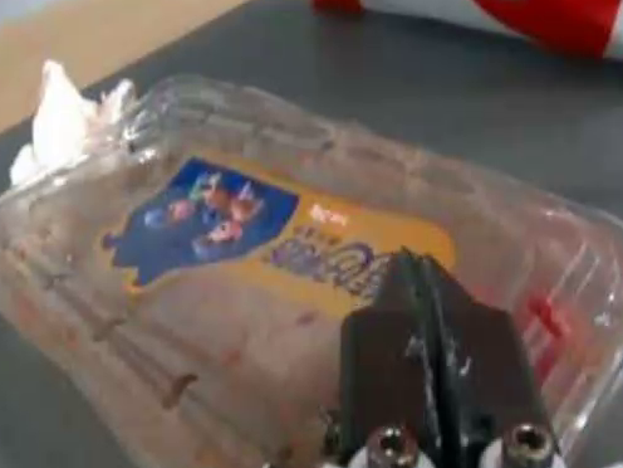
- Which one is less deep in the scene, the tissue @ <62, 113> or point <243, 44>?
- The tissue @ <62, 113>
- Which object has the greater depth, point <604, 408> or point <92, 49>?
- Point <92, 49>
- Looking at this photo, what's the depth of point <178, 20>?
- About 50.0 centimetres
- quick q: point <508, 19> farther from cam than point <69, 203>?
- Yes
